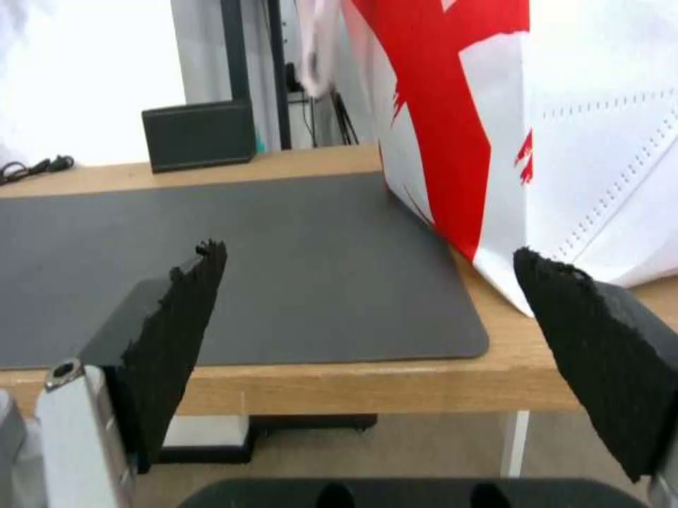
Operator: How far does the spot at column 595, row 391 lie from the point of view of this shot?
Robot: About 8.9 centimeters.
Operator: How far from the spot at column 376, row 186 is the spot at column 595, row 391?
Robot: Roughly 39.0 centimeters.
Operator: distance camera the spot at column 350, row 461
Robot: Its depth is about 112.7 centimeters.
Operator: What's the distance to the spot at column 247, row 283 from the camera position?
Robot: Around 27.0 centimeters.
